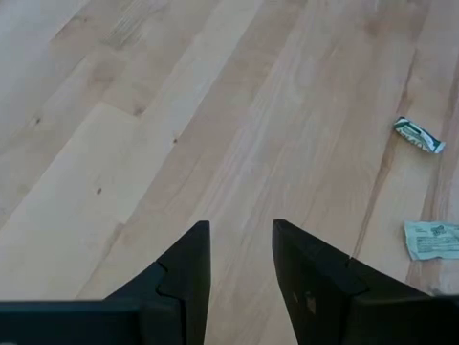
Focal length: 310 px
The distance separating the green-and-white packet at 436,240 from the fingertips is 25.1cm.
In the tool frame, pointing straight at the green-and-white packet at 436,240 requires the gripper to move down.
